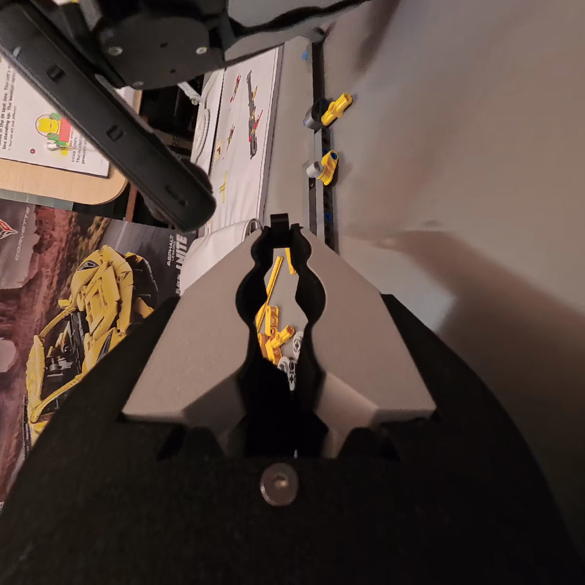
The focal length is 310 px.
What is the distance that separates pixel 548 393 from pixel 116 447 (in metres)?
0.115

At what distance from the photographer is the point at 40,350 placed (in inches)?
15.14

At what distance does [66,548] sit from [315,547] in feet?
0.113

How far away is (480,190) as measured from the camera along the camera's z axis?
0.117 meters

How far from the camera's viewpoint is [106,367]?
0.074 m

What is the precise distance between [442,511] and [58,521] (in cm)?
5.9

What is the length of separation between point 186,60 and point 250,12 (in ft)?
0.133

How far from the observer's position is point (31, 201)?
224.0cm

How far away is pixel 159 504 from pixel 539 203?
0.420 ft

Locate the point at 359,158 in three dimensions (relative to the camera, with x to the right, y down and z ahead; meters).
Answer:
(0.039, -0.080, 0.177)

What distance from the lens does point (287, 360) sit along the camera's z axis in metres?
0.214

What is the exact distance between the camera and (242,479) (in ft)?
0.173

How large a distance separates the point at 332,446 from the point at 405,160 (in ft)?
0.486

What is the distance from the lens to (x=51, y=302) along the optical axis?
39.3 centimetres

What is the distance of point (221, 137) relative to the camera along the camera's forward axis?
1.394 ft

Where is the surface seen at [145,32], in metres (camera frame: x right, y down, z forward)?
(-0.060, -0.107, 0.117)

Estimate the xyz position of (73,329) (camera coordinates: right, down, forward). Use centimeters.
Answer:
(-28.6, 4.5, 40.3)

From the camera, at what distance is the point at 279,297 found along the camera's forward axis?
0.244 m
